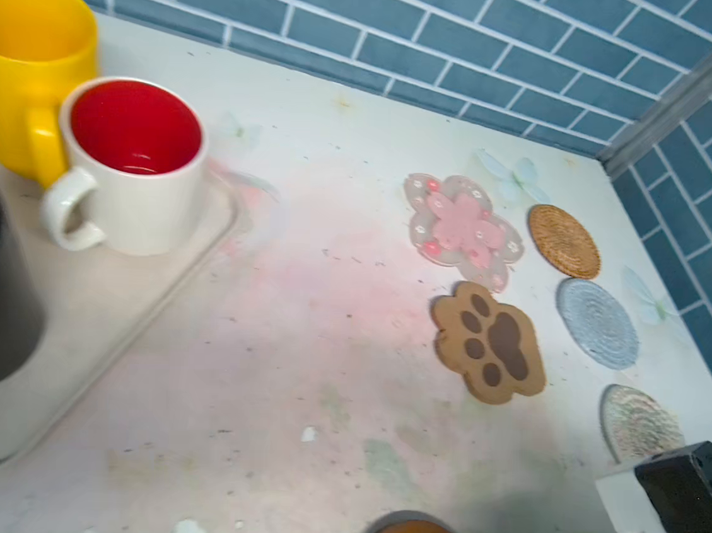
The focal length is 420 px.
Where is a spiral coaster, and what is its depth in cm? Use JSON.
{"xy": [559, 234], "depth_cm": 54.3}
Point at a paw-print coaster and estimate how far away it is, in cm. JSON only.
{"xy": [488, 348], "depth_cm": 40.2}
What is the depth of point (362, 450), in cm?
31.5
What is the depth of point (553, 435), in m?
0.389
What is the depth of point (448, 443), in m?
0.344
